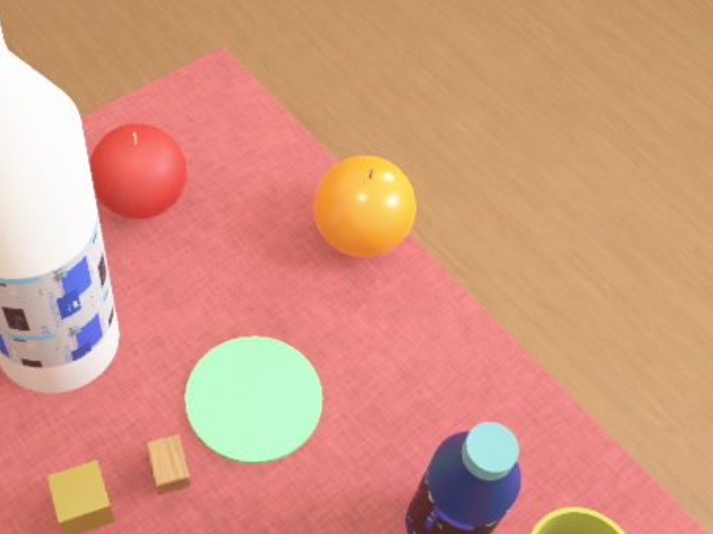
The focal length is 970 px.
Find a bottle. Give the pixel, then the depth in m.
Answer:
[16,205], 0.503 m

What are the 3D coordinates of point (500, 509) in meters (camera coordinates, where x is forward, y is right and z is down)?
(0.577, 0.085, 0.143)

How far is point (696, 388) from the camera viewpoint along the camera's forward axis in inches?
63.28

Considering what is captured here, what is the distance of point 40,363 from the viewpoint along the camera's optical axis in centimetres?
64.8

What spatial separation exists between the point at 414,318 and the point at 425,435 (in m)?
0.096

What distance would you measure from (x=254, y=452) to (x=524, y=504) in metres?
0.192

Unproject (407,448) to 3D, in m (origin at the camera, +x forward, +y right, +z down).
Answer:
(0.698, 0.036, 0.129)

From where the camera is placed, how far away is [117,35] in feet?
6.170

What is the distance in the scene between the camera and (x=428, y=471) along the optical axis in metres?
0.598

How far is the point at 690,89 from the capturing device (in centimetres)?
198.1

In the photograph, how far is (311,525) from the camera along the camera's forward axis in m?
0.659

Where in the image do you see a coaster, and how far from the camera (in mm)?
(253,399), 699 mm

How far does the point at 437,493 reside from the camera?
58.1 centimetres

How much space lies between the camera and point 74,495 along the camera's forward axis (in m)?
0.618
